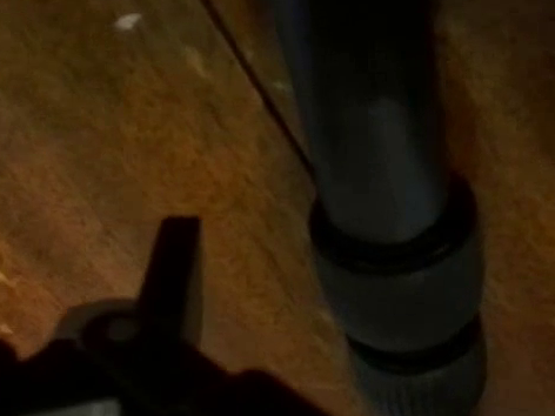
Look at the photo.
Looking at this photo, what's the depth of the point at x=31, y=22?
0.168 metres, roughly.
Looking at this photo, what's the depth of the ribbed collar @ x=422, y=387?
0.188 metres, roughly.
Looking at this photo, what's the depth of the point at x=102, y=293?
0.232 metres, roughly.
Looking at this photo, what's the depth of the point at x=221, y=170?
0.193 metres, roughly.
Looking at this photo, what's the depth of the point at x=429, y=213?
0.165 metres, roughly.
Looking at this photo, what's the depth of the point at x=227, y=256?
0.215 metres, roughly.
